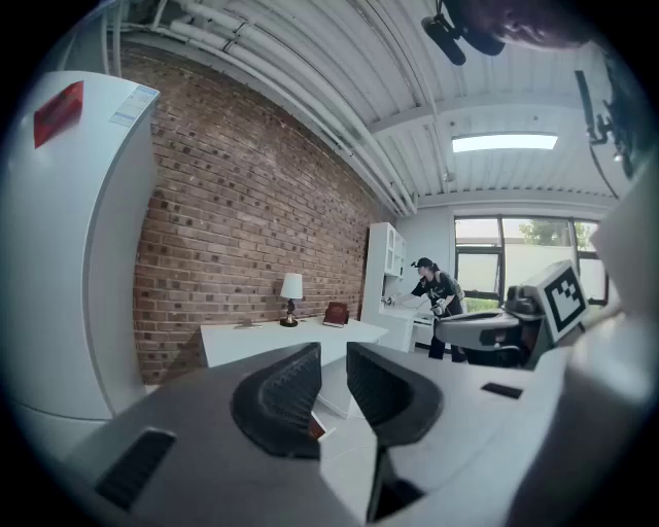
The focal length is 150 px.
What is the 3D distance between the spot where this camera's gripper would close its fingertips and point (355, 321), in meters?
1.38

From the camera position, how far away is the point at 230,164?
2.600 feet

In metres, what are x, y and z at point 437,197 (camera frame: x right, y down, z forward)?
(2.014, -1.295, 2.533)

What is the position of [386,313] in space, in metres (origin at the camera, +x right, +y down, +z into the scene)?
(0.658, 0.620, 1.803)

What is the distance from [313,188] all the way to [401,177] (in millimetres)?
1877

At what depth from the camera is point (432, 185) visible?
2.39 meters

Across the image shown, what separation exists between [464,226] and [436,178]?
44.35 inches

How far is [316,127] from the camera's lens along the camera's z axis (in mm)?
1308

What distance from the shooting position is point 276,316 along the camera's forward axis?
110.7 cm

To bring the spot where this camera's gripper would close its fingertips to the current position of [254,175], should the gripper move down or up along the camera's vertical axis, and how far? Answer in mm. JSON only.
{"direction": "up", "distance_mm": 676}

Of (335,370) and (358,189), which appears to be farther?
(358,189)

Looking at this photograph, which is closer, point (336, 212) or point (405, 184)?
point (336, 212)

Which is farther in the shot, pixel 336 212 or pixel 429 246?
pixel 429 246

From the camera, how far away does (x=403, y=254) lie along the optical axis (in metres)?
2.53

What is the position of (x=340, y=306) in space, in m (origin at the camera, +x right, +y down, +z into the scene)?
(0.058, 0.361, 1.271)

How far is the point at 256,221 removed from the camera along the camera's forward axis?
0.98 meters

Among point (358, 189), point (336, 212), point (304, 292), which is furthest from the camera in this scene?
point (358, 189)

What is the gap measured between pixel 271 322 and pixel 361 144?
82.72 inches

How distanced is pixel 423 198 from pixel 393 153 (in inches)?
50.45

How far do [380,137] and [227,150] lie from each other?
5.184 ft

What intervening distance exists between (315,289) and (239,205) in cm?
93.7

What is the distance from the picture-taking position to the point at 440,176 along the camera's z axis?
2102mm

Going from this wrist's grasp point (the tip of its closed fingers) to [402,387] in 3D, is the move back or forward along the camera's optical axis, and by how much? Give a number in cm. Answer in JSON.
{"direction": "back", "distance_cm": 5.6}

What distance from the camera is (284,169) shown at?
1.11 m

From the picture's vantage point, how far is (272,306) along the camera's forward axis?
1.08 m

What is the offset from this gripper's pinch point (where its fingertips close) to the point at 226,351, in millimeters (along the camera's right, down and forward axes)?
(-481, 336, 434)

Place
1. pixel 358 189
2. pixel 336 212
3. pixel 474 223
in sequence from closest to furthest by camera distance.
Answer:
1. pixel 336 212
2. pixel 358 189
3. pixel 474 223
